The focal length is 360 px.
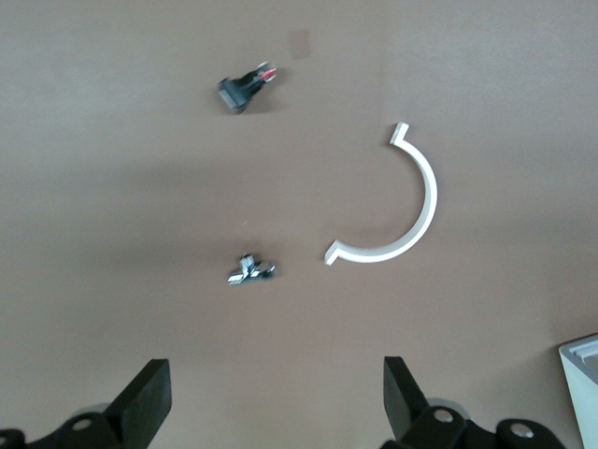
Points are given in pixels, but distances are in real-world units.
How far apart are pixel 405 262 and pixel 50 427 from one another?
619 millimetres

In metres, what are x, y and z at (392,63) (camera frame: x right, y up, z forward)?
(0.104, 0.189, 0.412)

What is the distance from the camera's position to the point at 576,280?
49.0cm

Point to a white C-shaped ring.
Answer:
(430, 203)

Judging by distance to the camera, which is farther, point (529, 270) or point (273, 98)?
point (529, 270)

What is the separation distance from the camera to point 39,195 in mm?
464

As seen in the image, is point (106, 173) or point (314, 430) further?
point (314, 430)

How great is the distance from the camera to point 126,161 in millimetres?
450

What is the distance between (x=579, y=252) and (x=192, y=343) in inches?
21.72

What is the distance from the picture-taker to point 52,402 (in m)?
0.57

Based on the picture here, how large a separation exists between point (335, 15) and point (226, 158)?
0.20m

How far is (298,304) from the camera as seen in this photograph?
1.664 feet

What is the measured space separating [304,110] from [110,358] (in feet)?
1.50

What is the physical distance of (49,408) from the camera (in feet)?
1.87

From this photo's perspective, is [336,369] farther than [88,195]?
Yes

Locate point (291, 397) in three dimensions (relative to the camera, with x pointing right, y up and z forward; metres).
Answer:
(-0.015, -0.260, 0.556)

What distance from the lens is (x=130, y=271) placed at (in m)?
0.50

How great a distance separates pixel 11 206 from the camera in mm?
470
